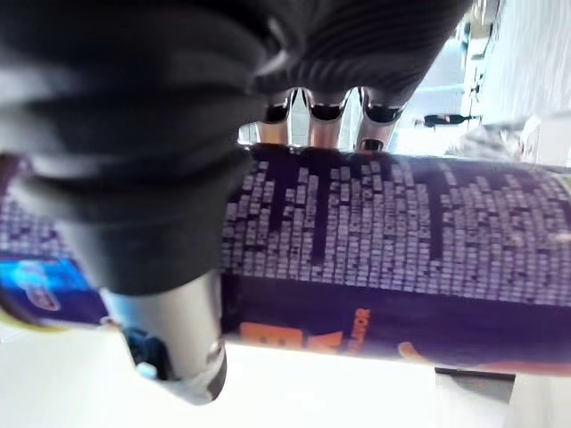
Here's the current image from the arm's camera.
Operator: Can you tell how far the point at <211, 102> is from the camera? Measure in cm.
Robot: 4.7 cm, roughly.
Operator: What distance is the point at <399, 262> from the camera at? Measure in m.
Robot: 0.075 m from the camera.
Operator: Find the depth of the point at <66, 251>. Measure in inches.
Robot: 3.2 in or so.
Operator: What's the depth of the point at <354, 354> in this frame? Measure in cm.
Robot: Looks like 8.4 cm.
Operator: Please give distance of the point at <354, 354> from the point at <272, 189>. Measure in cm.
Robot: Roughly 5.8 cm in a straight line.
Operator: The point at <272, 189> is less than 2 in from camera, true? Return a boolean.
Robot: false
